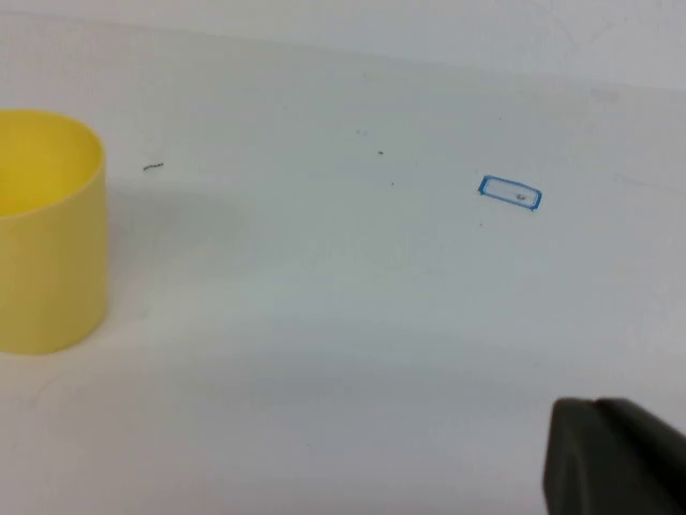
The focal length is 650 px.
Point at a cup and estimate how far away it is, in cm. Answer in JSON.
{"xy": [47, 231], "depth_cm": 25.0}
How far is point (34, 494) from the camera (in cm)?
24.2
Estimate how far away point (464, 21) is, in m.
0.524
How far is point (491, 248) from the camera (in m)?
0.377
